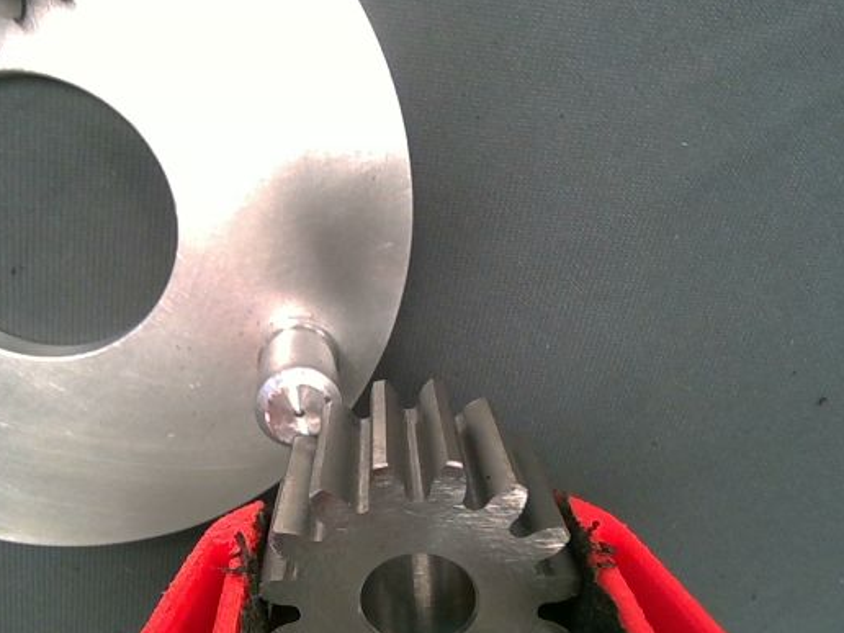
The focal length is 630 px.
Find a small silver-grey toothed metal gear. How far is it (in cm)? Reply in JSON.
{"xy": [378, 498], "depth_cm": 7.6}
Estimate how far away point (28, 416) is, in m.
0.131
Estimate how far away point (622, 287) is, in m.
0.136
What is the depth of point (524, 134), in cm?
12.2
